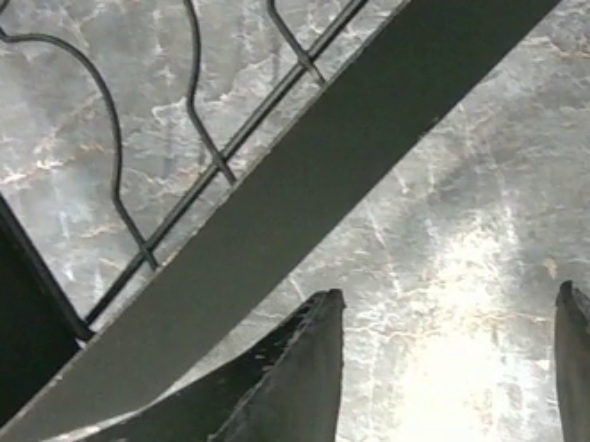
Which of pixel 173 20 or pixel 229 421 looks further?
pixel 173 20

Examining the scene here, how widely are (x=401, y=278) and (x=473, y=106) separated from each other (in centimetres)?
4.9

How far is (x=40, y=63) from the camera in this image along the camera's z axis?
274 mm

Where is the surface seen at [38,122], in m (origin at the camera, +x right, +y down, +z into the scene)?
(-0.082, -0.033, 0.275)

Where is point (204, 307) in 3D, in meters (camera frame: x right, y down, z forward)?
(-0.019, 0.019, 0.177)

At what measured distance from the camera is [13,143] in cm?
28.2

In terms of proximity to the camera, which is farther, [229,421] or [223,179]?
[223,179]

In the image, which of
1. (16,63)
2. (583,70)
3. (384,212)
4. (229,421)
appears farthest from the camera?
(16,63)

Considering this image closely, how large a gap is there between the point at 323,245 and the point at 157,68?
78mm

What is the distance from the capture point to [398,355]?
0.677ft

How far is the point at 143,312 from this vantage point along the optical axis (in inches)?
6.31

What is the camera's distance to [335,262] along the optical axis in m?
0.215

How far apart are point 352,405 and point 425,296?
0.038 m

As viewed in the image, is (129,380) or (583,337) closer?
(583,337)

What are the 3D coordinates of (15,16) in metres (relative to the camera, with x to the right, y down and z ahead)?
(-0.090, -0.068, 0.279)

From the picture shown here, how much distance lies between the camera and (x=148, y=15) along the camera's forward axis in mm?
249

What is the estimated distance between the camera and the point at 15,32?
28.0cm

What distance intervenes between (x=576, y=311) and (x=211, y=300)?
8.4 centimetres

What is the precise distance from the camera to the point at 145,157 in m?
0.251

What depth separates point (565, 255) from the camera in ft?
0.591

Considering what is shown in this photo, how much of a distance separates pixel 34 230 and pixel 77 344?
0.063 meters

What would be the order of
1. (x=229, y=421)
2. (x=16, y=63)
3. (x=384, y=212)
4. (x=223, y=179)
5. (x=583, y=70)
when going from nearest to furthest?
(x=229, y=421) → (x=583, y=70) → (x=384, y=212) → (x=223, y=179) → (x=16, y=63)

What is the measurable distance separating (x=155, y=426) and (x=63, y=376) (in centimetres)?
8.1
